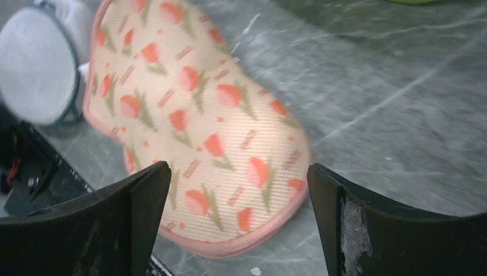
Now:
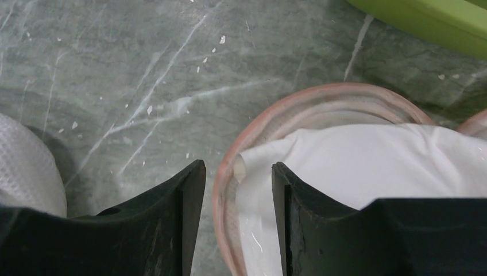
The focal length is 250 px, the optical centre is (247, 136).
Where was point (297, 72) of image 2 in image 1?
out of view
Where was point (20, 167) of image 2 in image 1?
[81, 22]
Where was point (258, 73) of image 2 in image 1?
out of view
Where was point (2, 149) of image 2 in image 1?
[77, 11]
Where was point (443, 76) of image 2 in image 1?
[329, 4]
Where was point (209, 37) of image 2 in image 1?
out of view
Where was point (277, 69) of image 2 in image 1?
out of view
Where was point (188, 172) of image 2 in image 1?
on the gripper
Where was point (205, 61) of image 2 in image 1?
out of view
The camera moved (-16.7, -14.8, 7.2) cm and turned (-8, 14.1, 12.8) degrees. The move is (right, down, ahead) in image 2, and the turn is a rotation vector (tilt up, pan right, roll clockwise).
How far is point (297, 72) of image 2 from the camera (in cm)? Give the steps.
In image 1: out of view, so can't triangulate
Estimated depth ≈ 19.7 cm
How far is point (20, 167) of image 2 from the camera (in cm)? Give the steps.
In image 1: (81, 22)
Lens distortion: small
With the camera's turn undone = (81, 22) rotated by (8, -14.1, -12.8) degrees = (-84, 2)
Parallax in y = 2 − 167 = -165 px
Pixels from centre = 2 − 136 = -134 px
Depth = (focal length × move down − pixels from centre × move ahead) / parallax = (250 × (-14.8) − (-134) × 7.2) / (-165) = (-3700 − (-964.8)) / (-165) = -2735.2 / (-165) = 16.6 cm
